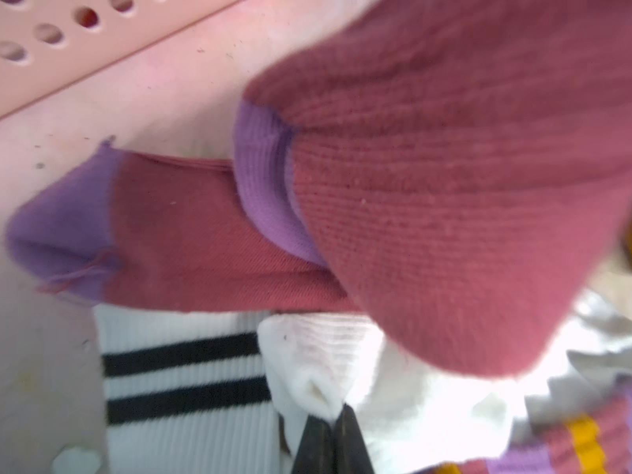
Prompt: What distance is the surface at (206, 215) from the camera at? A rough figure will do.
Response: I'd estimate 9 cm.

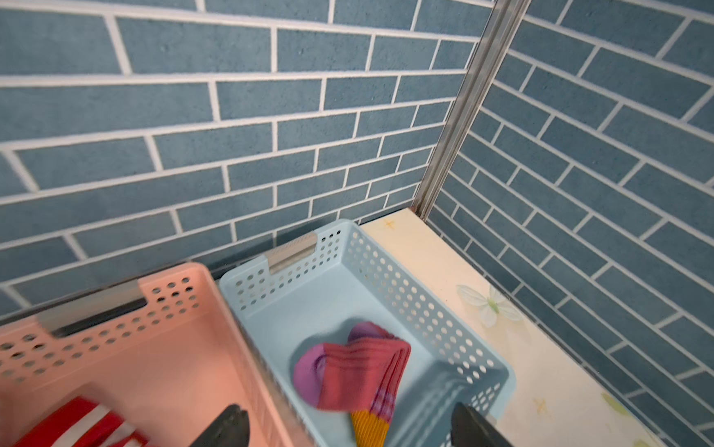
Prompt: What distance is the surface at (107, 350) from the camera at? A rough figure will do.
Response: I'd estimate 28 cm.

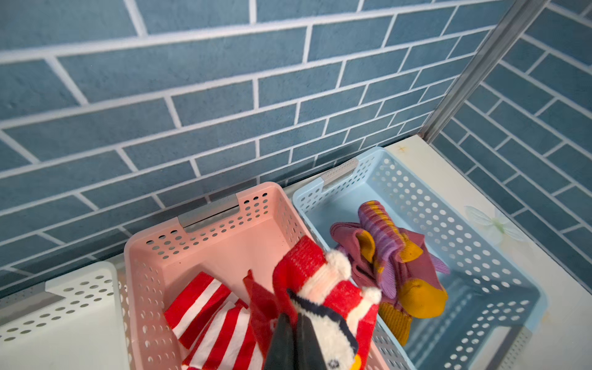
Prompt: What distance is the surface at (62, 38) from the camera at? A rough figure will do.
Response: I'd estimate 14 cm.

